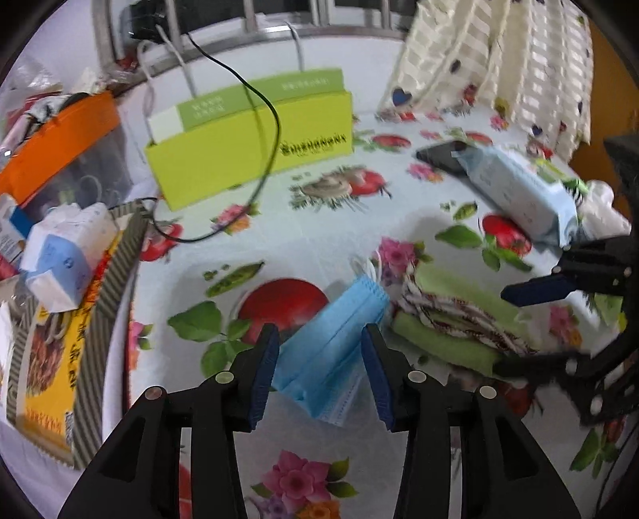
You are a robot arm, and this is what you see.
The camera sees point 284,174 at a depth of 304 millimeters.
Point 511,365 sits 100 millimeters from the camera.
Checking point 255,349 against point 474,251, the one with less depth is point 255,349.
The actual distance between point 255,349 and point 284,174 is close to 261 millimeters.
